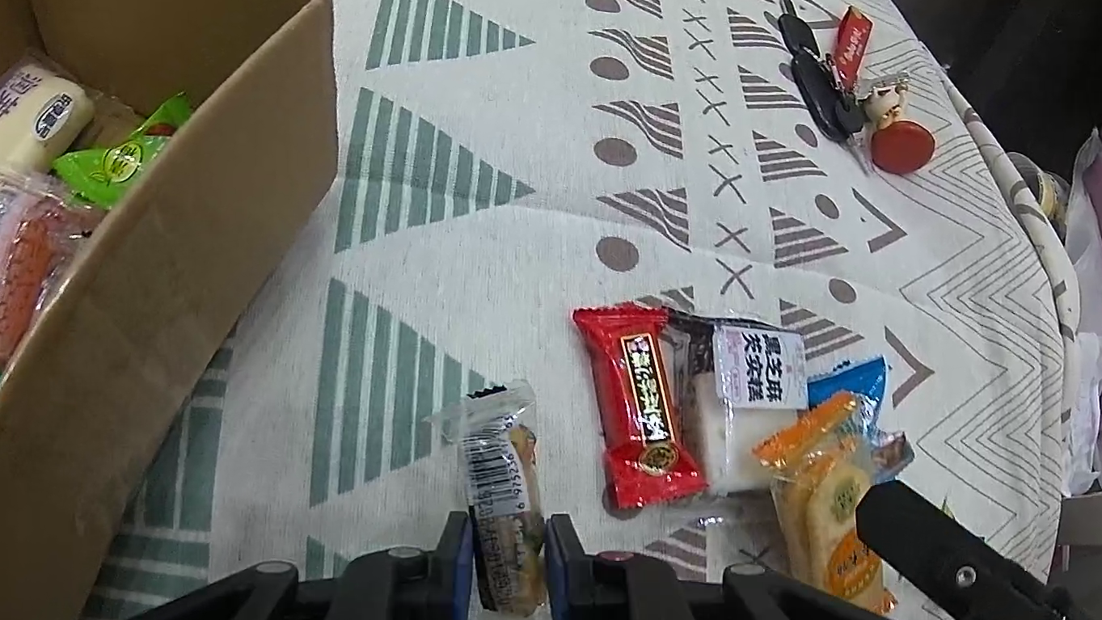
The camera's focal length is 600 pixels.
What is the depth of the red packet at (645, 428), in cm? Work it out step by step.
Physical span: about 7.0 cm
Opposite edges: (617, 305), (662, 501)
Span in pixels = sqrt((662 - 617)^2 + (501 - 305)^2) = 201 px
Distance = focal length * physical span / span in pixels = 600 * 7.0 / 201 = 20.9 cm
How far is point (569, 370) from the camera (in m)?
0.212
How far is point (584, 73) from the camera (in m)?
0.244
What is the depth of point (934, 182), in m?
0.294
